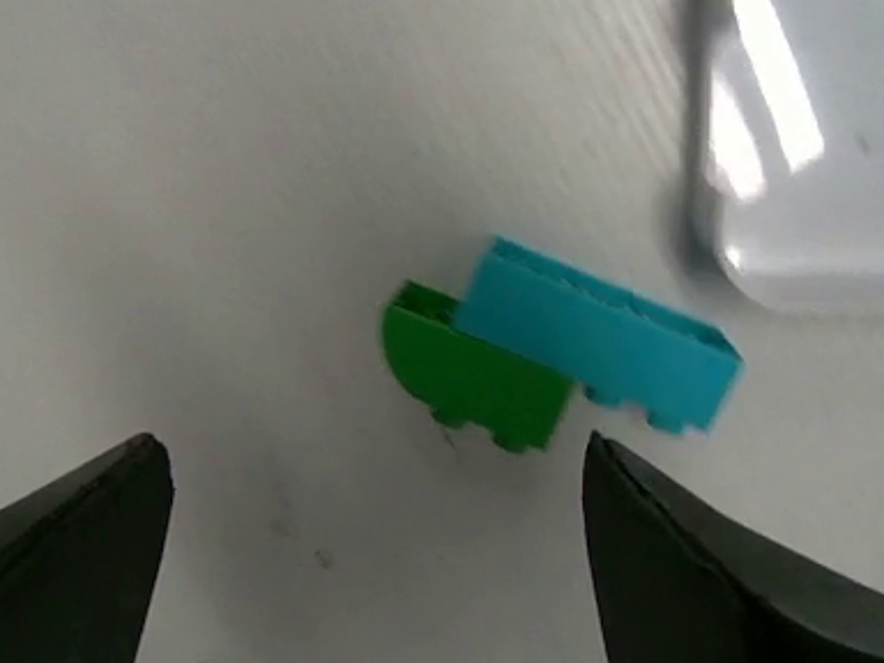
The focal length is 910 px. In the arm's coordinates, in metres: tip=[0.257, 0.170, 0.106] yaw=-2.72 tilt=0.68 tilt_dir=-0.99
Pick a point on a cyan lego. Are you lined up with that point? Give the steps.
Cyan lego: at (629, 348)
Going straight down, the gripper lands at: (419, 368)
Gap right in the image ≈ 0.048 m
Gap up in the image ≈ 0.007 m
Image right, in the arm's axes = (cos(yaw), sin(yaw)) = (cos(-2.72), sin(-2.72)) = (-0.912, -0.409)
Image up, in the arm's axes = (-sin(yaw), cos(yaw)) = (0.409, -0.912)
Move = gap right * image right + gap up * image up = 0.048 * (-0.912, -0.409) + 0.007 * (0.409, -0.912) = (-0.041, -0.026) m
Target = tip + move = (0.257, 0.170) + (-0.041, -0.026) = (0.216, 0.144) m
Distance to move = sqrt((-0.041)^2 + (-0.026)^2) = 0.049 m
Lined up (within 0.02 m)? 0.049 >= 0.02, so no
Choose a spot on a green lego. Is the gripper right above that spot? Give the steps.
Green lego: at (461, 376)
Going straight down, the gripper lands at: (419, 368)
Gap right in the image ≈ 0.010 m
Gap up in the image ≈ -0.001 m
Image right, in the arm's axes = (cos(yaw), sin(yaw)) = (cos(-2.72), sin(-2.72)) = (-0.912, -0.409)
Image up, in the arm's axes = (-sin(yaw), cos(yaw)) = (0.409, -0.912)
Move = gap right * image right + gap up * image up = 0.010 * (-0.912, -0.409) + (-0.001) * (0.409, -0.912) = (-0.010, -0.003) m
Target = tip + move = (0.257, 0.170) + (-0.010, -0.003) = (0.247, 0.167) m
Distance to move = sqrt((-0.010)^2 + (-0.003)^2) = 0.010 m
Lined up (within 0.02 m)? 0.010 < 0.02, so yes
